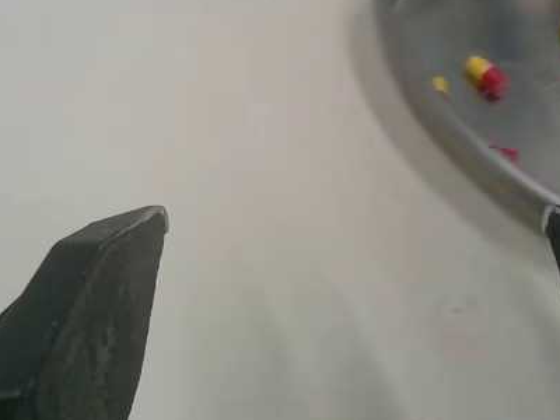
Question: Depth estimate for the surface at 303,398, please. Answer in m.
Answer: Approx. 0.139 m

Question: The surface at 395,95 — depth (m)?
Answer: Approx. 0.191 m

Question: What distance separates the surface at 214,172 from the camera (m)?
Answer: Approx. 0.177 m

Question: What's the range from the camera to the surface at 497,315 (m)?
Answer: Approx. 0.147 m

